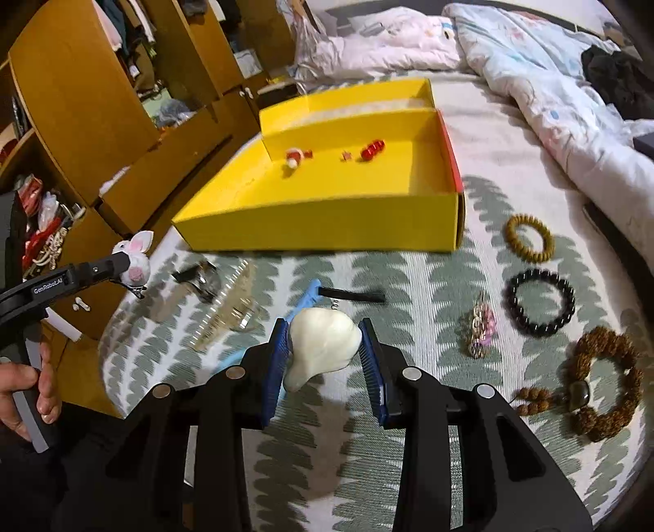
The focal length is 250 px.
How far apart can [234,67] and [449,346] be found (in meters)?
1.82

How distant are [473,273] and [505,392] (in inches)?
3.77

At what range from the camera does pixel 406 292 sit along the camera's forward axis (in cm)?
18.8

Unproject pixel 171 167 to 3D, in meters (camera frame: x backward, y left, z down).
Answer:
(-0.886, 0.647, -0.402)

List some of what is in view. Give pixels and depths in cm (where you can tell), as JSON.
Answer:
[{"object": "blue clip", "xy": [309, 295], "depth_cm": 21.1}, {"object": "red-and-white pompom", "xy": [292, 157], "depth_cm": 38.7}, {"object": "gold-pink clip", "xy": [480, 327], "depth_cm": 14.4}, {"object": "brown seed bracelet", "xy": [589, 339]}, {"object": "black pin", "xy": [351, 295], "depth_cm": 20.3}, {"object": "watch", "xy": [200, 278], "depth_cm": 25.3}]

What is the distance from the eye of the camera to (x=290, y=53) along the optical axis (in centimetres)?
135.1

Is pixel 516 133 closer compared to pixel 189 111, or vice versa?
pixel 516 133

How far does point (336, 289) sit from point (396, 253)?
0.06 meters

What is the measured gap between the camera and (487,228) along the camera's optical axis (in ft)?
0.64

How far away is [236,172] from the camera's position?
0.39 metres

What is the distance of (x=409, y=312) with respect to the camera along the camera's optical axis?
0.587ft

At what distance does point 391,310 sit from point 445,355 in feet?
0.18

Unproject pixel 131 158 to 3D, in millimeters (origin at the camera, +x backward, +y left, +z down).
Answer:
(-725, 753, -406)

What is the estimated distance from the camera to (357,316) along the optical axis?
193mm

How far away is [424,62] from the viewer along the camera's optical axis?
25.44 inches

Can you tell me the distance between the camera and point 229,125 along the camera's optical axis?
3.776ft

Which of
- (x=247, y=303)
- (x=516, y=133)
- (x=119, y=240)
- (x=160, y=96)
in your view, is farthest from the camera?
(x=160, y=96)

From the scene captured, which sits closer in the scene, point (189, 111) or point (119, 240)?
point (119, 240)
